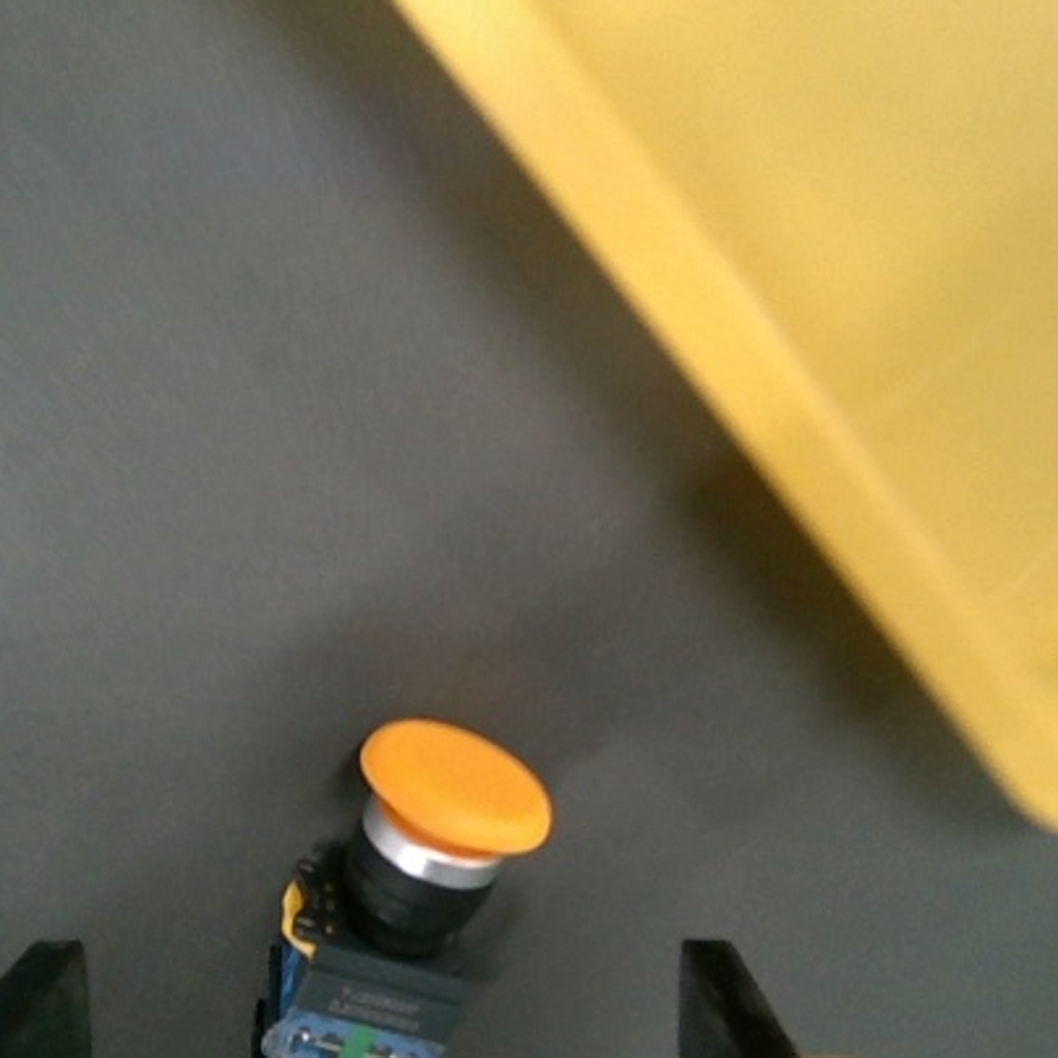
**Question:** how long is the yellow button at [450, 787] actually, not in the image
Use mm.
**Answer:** 39

